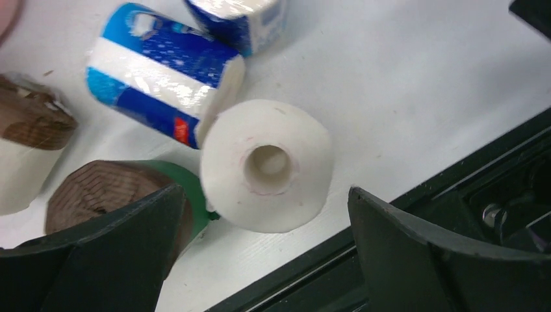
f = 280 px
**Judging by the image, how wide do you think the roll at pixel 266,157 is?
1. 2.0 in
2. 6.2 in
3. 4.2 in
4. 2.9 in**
3. 4.2 in

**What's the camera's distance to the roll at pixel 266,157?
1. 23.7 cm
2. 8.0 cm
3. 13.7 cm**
1. 23.7 cm

